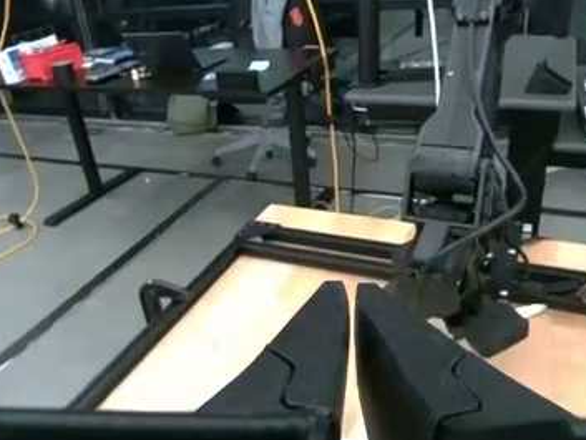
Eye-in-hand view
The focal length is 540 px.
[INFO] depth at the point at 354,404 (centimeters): 60.6
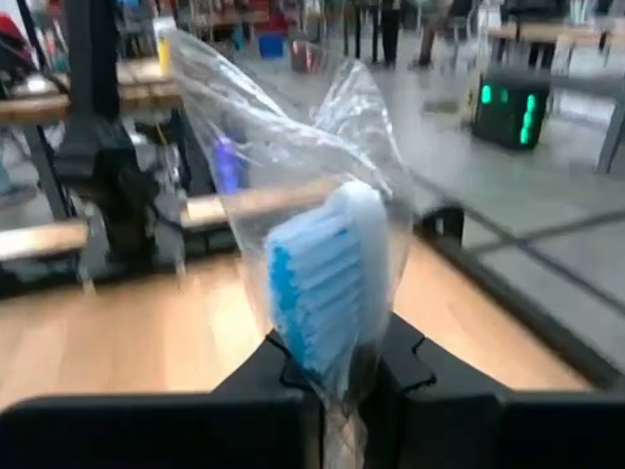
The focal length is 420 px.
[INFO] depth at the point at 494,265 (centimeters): 204.1
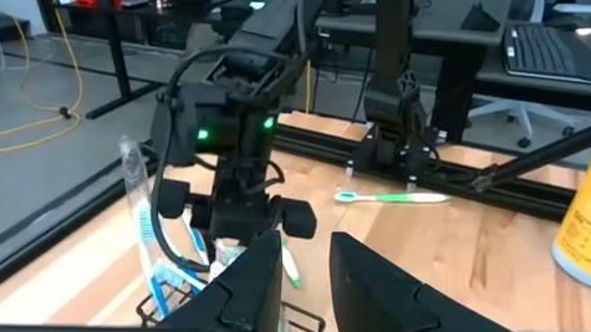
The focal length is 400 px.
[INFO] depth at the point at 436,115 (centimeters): 110.7
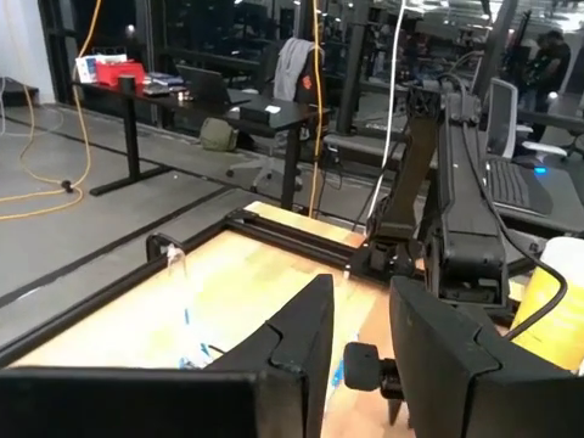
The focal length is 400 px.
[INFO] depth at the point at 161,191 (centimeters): 315.4
